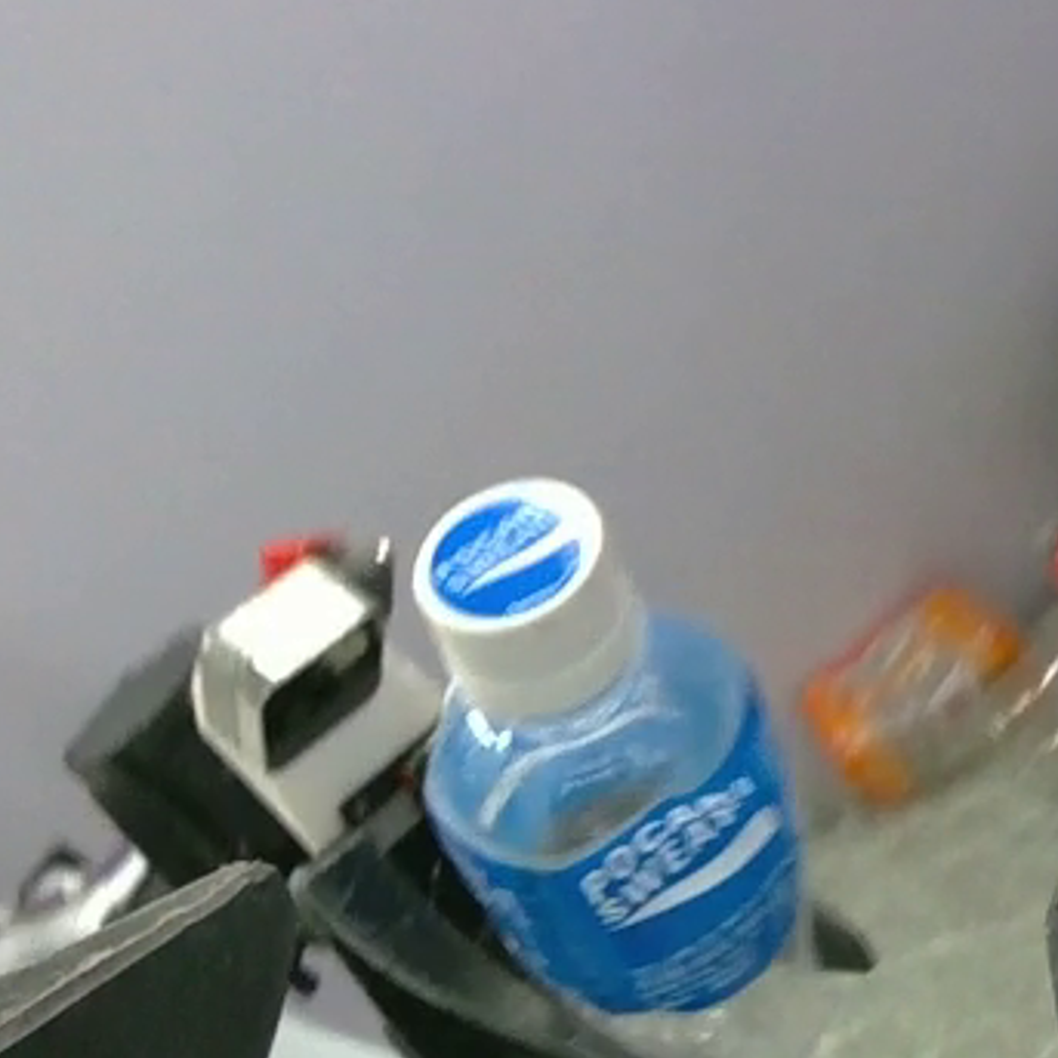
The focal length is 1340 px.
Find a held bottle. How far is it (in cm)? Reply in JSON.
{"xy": [609, 785], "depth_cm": 22.4}
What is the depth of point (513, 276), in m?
0.760
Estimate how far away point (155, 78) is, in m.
0.666
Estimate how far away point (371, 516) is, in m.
0.795
